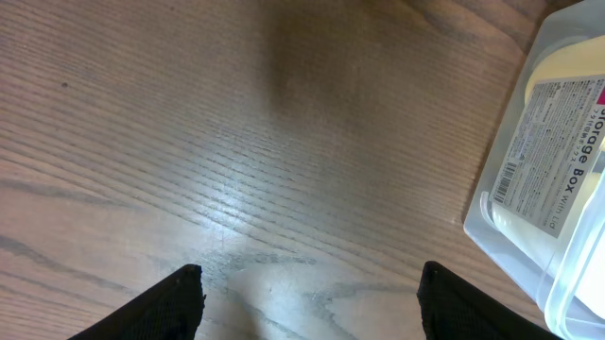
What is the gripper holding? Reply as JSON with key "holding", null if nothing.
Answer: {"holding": null}
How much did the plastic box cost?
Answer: Can't tell from the photo.
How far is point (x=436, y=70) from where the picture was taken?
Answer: approx. 0.208 m
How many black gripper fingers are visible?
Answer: Two black gripper fingers are visible.
